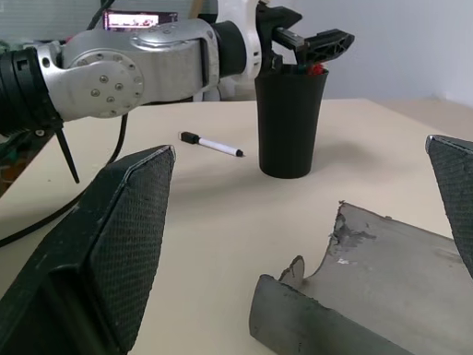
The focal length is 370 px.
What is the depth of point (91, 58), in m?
0.242
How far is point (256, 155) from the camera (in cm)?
46.1
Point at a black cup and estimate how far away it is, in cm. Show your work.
Pixel: (289, 96)
Endpoints: (258, 118), (316, 126)
Size in the image = sqrt((316 - 258)^2 + (126 - 118)^2) = 59 px
Physical size: about 6.2 cm
Distance from the camera = focal length * physical size / size in the image = 370 * 6.2 / 59 = 38.9 cm
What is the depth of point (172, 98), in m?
0.282
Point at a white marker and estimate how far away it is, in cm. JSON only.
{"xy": [188, 137], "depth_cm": 48.8}
